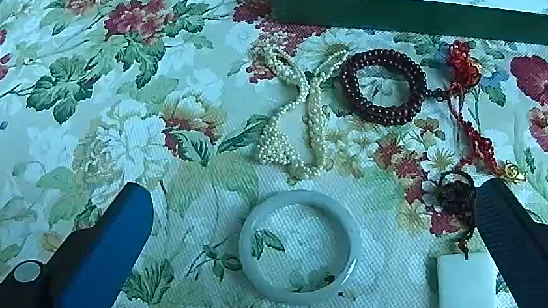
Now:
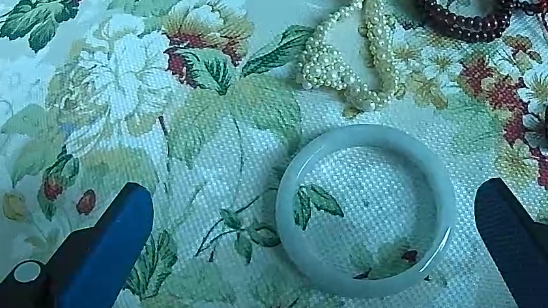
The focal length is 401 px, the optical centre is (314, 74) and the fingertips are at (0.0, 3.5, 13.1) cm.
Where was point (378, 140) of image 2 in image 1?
[310, 201]
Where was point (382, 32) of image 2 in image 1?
[318, 121]
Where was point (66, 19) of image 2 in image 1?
[83, 99]
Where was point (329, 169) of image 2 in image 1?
[276, 220]
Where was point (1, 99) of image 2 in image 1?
[34, 160]
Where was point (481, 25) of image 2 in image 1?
[394, 114]
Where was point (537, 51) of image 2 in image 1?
[443, 130]
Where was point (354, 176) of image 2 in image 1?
[293, 224]
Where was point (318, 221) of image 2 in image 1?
[268, 254]
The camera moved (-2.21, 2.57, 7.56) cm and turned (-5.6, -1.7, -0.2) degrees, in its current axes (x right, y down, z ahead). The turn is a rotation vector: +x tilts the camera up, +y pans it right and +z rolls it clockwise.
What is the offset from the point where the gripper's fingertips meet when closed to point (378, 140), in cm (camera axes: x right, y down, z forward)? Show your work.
Same point in image 1: (310, 201)
Lens distortion: small
With the camera's turn undone = (310, 201) rotated by (5.6, 1.7, 0.2) degrees = (321, 159)
Parallax in x = 321 - 378 = -57 px
Pixels from centre = 321 - 314 = 7 px
Depth = (focal length * move right - pixels from centre * move ahead) / parallax = (401 * (-2.21) - 7 * 7.56) / (-57) = (-886.21 - 52.92) / (-57) = -939.13 / (-57) = 16.5 cm
Right of the camera = (x - centre x) * depth / focal length = (378 - 314) * 16.5 / 401 = 2.6 cm
Down from the camera = (y - centre y) * depth / focal length = (140 - 74) * 16.5 / 401 = 2.7 cm
From the fingertips = (right, down, depth) - fingertips = (2.6, 2.7, 16.5) - (0.0, 3.5, 13.1) = (2.6, -0.8, 3.4) cm
Between the fingers? no
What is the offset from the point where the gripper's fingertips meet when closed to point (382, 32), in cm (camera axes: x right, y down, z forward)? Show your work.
Same point in image 1: (318, 121)
Lens distortion: small
With the camera's turn undone = (318, 121) rotated by (5.6, 1.7, 0.2) degrees = (330, 82)
Parallax in x = 330 - 382 = -52 px
Pixels from centre = 330 - 314 = 16 px
Depth = (focal length * move right - pixels from centre * move ahead) / parallax = (401 * (-2.21) - 16 * 7.56) / (-52) = (-886.21 - 120.96) / (-52) = -1007.17 / (-52) = 19.4 cm
Right of the camera = (x - centre x) * depth / focal length = (382 - 314) * 19.4 / 401 = 3.3 cm
Down from the camera = (y - centre y) * depth / focal length = (32 - 74) * 19.4 / 401 = -2.0 cm
From the fingertips = (right, down, depth) - fingertips = (3.3, -2.0, 19.4) - (0.0, 3.5, 13.1) = (3.3, -5.5, 6.3) cm
Between the fingers? no
